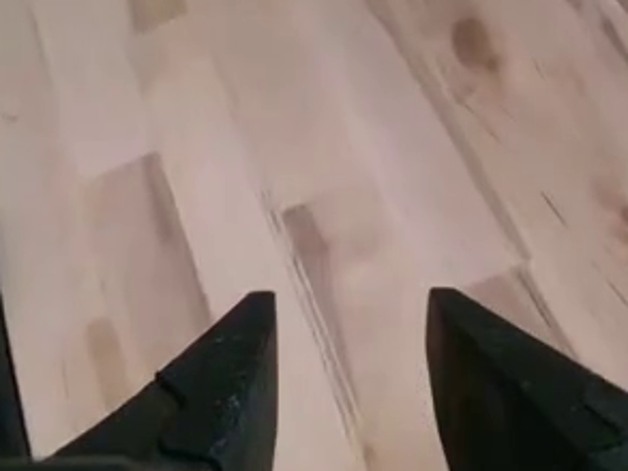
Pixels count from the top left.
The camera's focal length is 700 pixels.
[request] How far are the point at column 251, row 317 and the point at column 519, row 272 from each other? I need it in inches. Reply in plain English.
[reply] They're about 8.3 inches apart.
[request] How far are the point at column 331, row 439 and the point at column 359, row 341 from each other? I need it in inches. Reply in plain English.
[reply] They're about 1.6 inches apart.
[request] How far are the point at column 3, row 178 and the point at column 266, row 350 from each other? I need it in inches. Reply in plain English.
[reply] They're about 12.1 inches apart.
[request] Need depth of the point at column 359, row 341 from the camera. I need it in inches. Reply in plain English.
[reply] Maybe 11.3 inches.
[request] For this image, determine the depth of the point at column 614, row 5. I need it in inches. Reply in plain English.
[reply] Close to 12.2 inches.
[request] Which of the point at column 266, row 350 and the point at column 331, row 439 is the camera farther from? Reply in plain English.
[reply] That would be the point at column 331, row 439.
